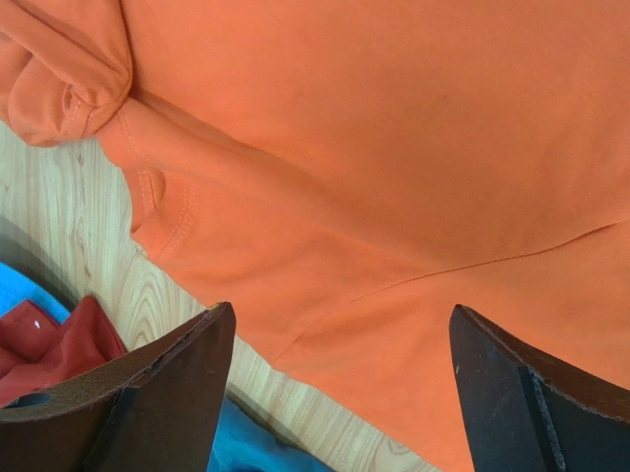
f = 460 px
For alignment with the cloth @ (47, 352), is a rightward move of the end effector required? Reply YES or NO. NO.
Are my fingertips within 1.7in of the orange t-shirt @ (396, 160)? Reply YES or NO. NO.
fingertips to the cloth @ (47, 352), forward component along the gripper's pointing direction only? 9.1cm.
